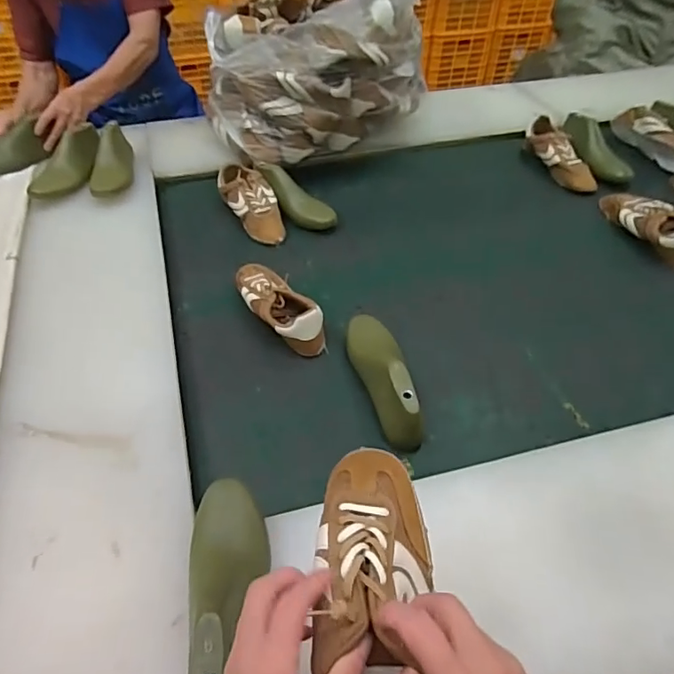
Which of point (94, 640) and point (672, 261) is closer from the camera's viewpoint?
point (94, 640)

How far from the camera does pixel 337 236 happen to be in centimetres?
103.6

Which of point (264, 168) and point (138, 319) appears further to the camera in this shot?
point (264, 168)

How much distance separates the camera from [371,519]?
37.1 cm

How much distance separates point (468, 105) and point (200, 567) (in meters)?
1.296

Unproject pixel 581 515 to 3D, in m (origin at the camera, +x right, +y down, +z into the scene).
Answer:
(0.265, 0.195, 0.574)

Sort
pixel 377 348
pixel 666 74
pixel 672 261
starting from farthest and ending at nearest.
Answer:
pixel 666 74 → pixel 672 261 → pixel 377 348

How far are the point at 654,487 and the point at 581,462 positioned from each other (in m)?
0.081

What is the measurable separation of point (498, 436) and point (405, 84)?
2.801 feet

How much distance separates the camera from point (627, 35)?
170.1 centimetres

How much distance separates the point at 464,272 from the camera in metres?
0.934

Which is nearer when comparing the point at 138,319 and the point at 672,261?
the point at 138,319

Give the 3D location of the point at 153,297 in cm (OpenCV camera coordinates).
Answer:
(-31.1, -6.7, 85.5)

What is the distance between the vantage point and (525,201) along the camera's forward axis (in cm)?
114.0

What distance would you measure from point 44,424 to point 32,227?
47.4cm

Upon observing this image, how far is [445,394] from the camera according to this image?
0.755m

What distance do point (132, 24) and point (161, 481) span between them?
45.86 inches

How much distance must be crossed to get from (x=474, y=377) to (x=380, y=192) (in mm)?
543

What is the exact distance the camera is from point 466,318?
2.849 ft

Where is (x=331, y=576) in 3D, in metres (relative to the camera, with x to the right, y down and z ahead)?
(-0.004, 0.156, 0.334)

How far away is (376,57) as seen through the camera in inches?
40.39

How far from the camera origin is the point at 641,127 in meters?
1.260

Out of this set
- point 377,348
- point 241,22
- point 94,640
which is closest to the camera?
point 94,640
